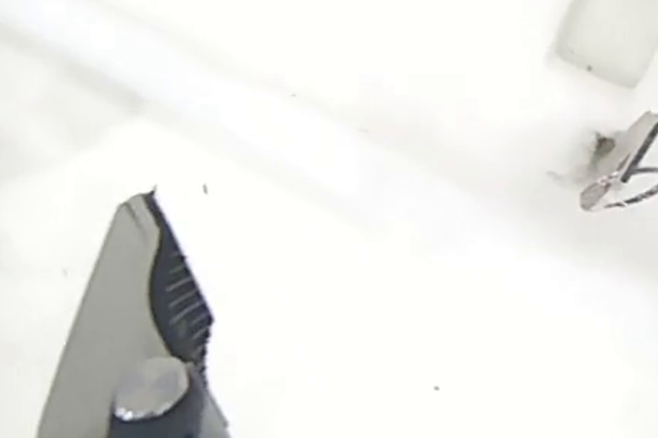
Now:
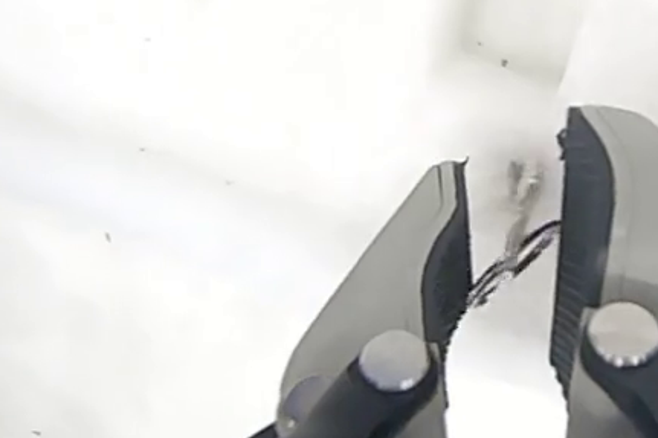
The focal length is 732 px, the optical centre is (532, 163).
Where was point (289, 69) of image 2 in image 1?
[430, 44]
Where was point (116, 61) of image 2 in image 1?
[288, 23]
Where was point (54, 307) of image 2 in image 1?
hidden
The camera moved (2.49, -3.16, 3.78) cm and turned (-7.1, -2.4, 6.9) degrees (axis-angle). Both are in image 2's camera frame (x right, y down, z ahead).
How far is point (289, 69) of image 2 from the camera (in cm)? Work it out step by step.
In image 1: (430, 44)
Lens distortion: small
Corrected for the turn = (430, 44) rotated by (7.1, 2.4, -6.9) degrees = (439, -39)
Parallax in x = 439 - 289 = 150 px
Pixels from centre = 439 - 532 = -93 px
Depth = (focal length * move right - pixels from centre * move ahead) / parallax = (732 * 2.49 - (-93) * 3.78) / 150 = (1822.68 - (-351.54)) / 150 = 2174.22 / 150 = 14.5 cm
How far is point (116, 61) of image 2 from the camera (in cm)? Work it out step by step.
In image 1: (288, 23)
Lens distortion: small
Corrected for the turn = (288, 23) rotated by (7.1, 2.4, -6.9) degrees = (294, -42)
Parallax in x = 294 - 116 = 178 px
Pixels from centre = 294 - 532 = -238 px
Depth = (focal length * move right - pixels from centre * move ahead) / parallax = (732 * 2.49 - (-238) * 3.78) / 178 = (1822.68 - (-899.64)) / 178 = 2722.32 / 178 = 15.3 cm
